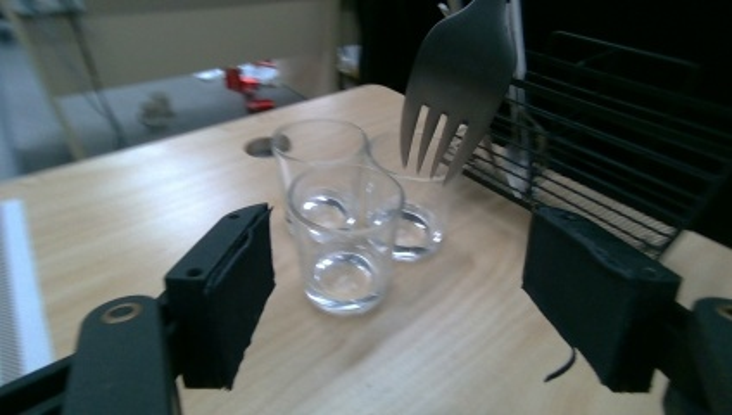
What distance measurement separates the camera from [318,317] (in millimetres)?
263

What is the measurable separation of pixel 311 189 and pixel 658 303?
224 millimetres

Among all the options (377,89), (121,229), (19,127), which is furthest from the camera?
(19,127)

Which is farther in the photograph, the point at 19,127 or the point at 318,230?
the point at 19,127

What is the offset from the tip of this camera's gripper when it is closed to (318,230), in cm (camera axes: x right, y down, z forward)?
(-3.6, 0.6, 10.0)

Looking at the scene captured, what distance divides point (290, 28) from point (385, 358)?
173.6 centimetres

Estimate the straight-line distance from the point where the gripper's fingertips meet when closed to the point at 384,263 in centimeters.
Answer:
13.6

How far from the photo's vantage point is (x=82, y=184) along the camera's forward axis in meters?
0.369

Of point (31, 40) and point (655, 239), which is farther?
point (31, 40)

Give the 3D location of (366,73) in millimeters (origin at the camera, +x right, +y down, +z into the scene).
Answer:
(7, -546, 1531)

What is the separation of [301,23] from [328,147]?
1.609m

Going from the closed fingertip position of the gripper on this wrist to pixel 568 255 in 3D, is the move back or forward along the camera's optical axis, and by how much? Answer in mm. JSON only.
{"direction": "back", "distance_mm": 31}

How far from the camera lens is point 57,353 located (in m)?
0.232

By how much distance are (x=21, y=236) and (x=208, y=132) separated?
0.706 ft

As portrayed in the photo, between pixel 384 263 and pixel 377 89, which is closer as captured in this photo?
pixel 384 263

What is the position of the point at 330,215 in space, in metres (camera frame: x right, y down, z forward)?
(-0.027, 0.006, 0.297)

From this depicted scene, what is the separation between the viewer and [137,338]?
0.061m

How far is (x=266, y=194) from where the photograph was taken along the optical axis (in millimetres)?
371

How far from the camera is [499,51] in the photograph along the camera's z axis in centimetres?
23.3

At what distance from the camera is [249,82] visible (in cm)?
225.0

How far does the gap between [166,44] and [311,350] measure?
151.4cm

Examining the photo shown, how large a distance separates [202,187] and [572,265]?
0.362 m

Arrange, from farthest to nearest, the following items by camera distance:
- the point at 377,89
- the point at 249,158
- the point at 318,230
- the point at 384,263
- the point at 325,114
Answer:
1. the point at 377,89
2. the point at 325,114
3. the point at 249,158
4. the point at 384,263
5. the point at 318,230

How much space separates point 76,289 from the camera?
0.886ft

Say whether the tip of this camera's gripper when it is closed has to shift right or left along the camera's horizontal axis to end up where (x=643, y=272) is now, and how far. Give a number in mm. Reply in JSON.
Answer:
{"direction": "right", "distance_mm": 40}

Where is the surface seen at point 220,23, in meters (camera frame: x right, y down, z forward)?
(-0.574, -0.727, 1.473)

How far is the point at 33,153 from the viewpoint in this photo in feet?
5.209
